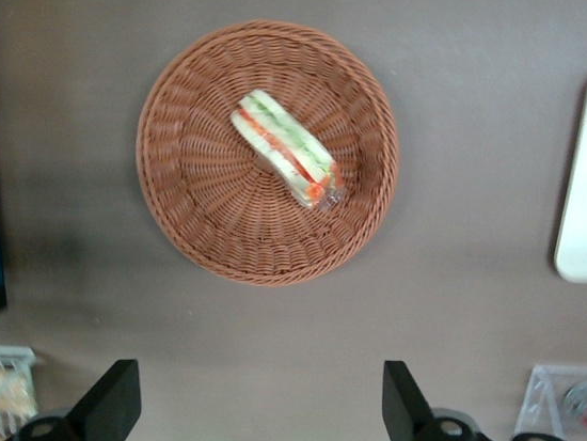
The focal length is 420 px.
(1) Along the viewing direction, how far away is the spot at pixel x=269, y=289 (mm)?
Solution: About 565 mm
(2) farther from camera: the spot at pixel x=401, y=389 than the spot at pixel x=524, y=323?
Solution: No
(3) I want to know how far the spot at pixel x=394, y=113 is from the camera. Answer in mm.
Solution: About 499 mm
